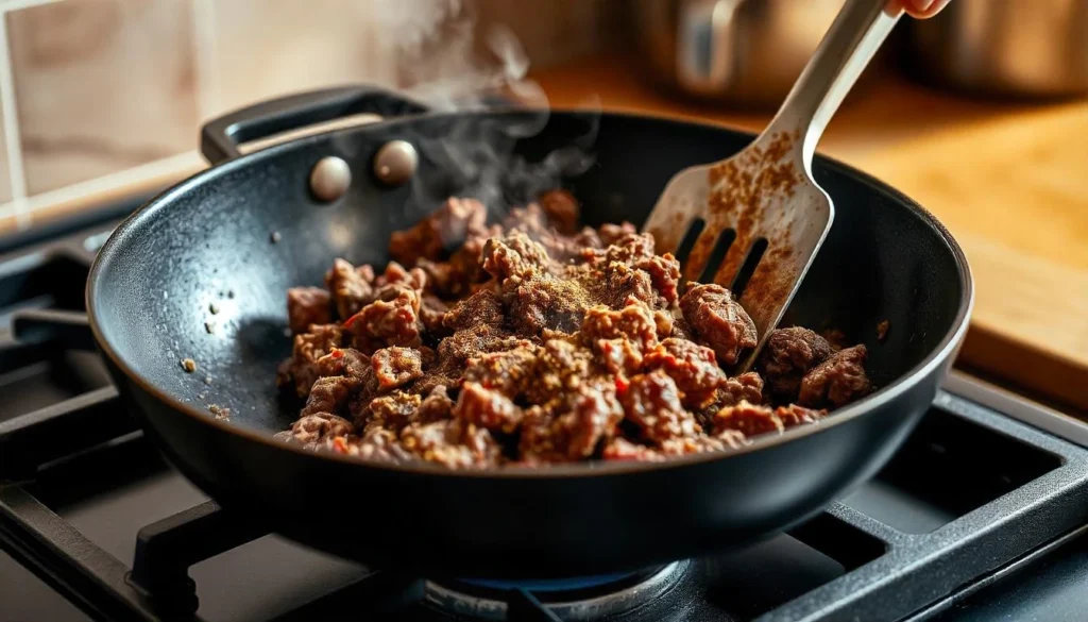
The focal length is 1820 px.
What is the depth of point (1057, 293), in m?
0.753
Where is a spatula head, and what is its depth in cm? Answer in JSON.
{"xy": [748, 225], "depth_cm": 64.9}
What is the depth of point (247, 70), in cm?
88.3
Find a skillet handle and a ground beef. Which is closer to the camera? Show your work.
Skillet handle: pixel (296, 116), depth ≈ 71.5 cm
Ground beef: pixel (540, 348), depth ≈ 56.4 cm
Depths: 56.4 < 71.5
Closer: ground beef
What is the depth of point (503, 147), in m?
0.734
